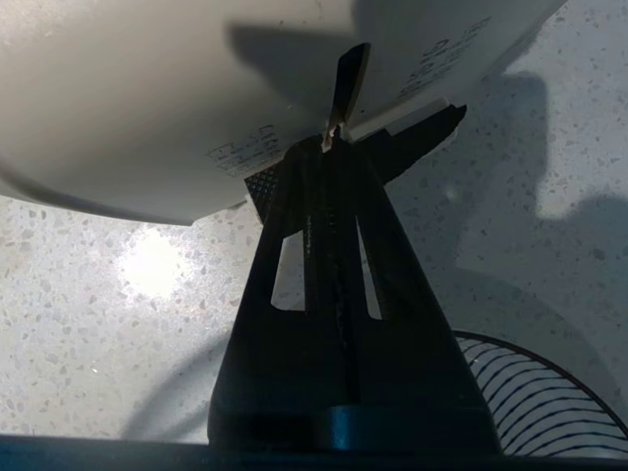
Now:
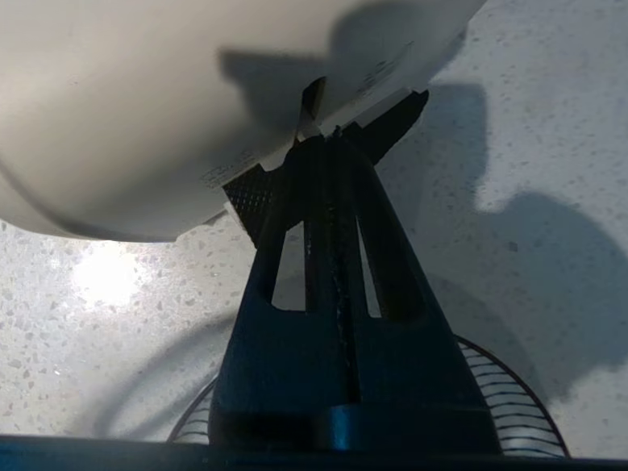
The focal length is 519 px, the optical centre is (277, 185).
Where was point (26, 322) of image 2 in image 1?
[64, 315]
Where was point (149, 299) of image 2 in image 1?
[192, 297]
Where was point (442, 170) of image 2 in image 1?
[518, 166]
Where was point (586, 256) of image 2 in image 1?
out of view
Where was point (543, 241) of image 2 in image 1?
out of view
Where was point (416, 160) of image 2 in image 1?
[488, 154]
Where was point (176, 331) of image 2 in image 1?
[220, 333]
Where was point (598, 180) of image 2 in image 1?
out of view
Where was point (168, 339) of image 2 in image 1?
[210, 340]
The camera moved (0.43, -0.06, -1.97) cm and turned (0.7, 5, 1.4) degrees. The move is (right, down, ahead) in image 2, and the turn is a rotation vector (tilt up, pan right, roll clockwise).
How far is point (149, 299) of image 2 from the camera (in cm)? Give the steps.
Same point in image 1: (192, 297)
Lens distortion: small
Without the rotation = (192, 297) rotated by (-0.7, -5, -1.4) degrees = (147, 308)
Disparity in y = 308 - 299 = 9 px, too small to triangulate
Estimated depth ~ 23.8 cm
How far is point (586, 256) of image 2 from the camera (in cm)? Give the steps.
Same point in image 1: out of view, so can't triangulate
Estimated depth ~ 25.4 cm
